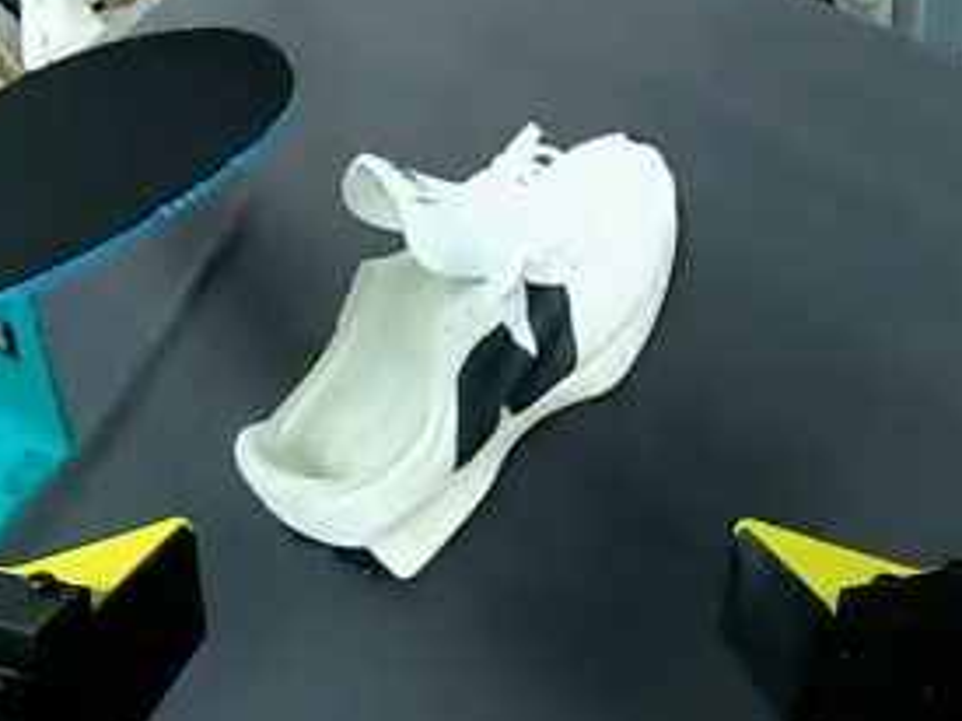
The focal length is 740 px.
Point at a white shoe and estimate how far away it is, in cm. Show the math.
Position in the image: (522, 299)
Opposite edges: (374, 555), (543, 144)
Size in the image = √((543 − 374)² + (555 − 144)²) = 444 px
Actual size ≈ 23.8 cm
Distance = focal length × actual size / size in the image = 740 × 23.8 / 444 = 39.7 cm
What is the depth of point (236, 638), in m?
0.389
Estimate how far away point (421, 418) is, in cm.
33.9
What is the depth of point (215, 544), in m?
0.431
